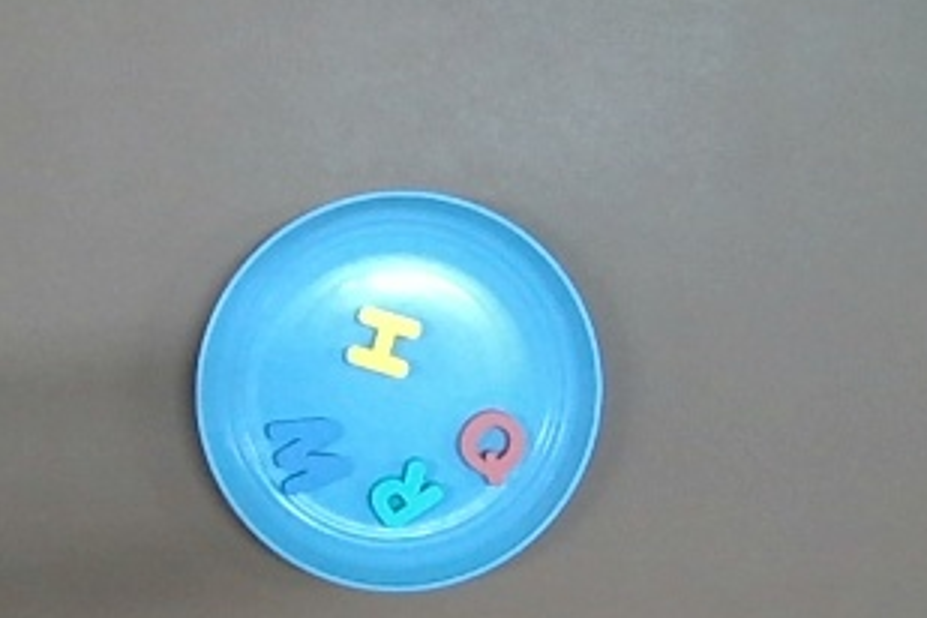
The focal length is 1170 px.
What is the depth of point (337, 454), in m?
0.59
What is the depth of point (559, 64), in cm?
55.6
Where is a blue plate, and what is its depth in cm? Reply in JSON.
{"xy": [400, 367], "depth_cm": 58.0}
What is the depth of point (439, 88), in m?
0.56
